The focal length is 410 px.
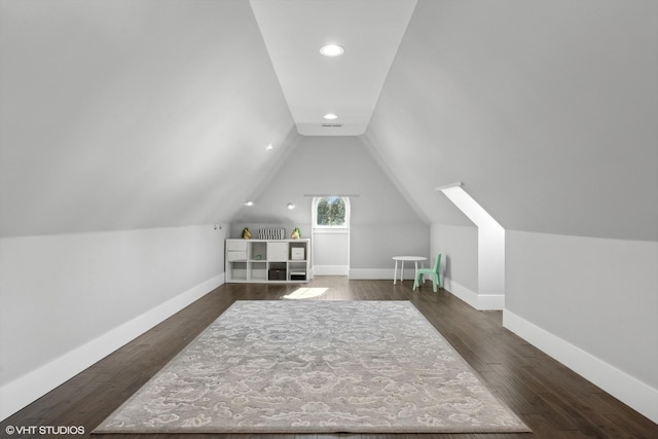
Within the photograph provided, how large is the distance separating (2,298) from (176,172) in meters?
1.85

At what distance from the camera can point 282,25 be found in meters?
3.12

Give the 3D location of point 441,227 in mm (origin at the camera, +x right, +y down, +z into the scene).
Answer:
(2044, 149, 7512)

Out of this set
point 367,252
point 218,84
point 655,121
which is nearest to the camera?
point 655,121

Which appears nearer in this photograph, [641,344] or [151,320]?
[641,344]

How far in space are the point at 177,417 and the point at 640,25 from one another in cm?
295

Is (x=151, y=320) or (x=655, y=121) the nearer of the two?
(x=655, y=121)

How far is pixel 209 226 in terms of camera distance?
6.98 m

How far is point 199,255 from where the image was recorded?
6.44 metres

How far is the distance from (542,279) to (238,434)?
3084 millimetres

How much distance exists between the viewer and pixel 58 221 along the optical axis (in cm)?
295

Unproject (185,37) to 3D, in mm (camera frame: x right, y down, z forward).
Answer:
(-850, -1079, 2453)

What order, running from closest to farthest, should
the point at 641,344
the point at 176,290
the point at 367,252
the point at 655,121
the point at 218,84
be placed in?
1. the point at 655,121
2. the point at 641,344
3. the point at 218,84
4. the point at 176,290
5. the point at 367,252

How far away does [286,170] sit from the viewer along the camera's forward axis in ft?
26.5

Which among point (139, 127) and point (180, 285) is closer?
point (139, 127)

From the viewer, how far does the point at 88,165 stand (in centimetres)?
271

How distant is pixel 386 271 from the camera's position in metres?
8.41

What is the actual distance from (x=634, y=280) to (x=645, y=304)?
174 mm

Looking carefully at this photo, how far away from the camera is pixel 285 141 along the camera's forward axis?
6801mm

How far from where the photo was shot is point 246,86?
380 cm

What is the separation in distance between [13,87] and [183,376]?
2.24 metres

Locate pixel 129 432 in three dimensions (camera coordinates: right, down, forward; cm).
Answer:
(-113, 120, 233)

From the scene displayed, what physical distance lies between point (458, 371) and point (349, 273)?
5204 millimetres
